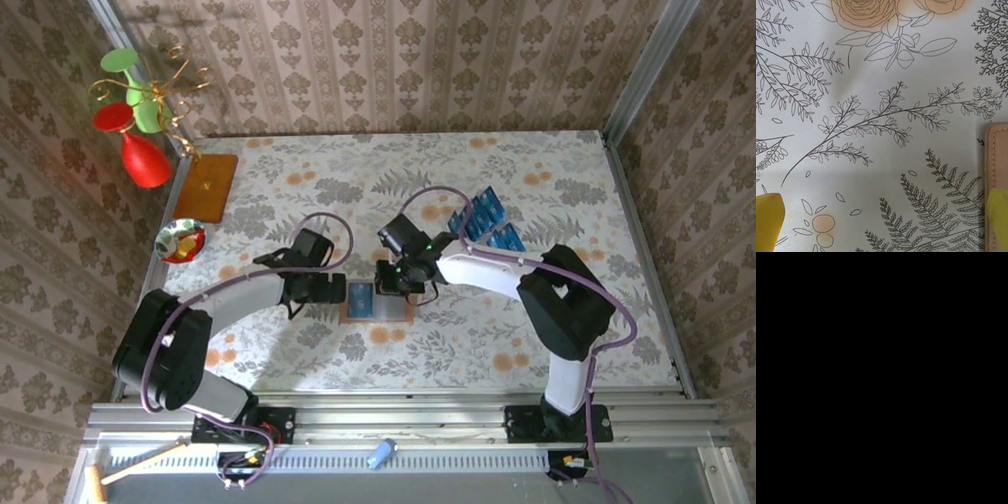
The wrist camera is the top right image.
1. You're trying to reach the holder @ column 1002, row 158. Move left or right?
To bring the tool in line with the holder @ column 1002, row 158, nudge it right.
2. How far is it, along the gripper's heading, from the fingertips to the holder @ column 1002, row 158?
In the gripper's forward direction, the gap from the tips to the holder @ column 1002, row 158 measures 2.5 cm.
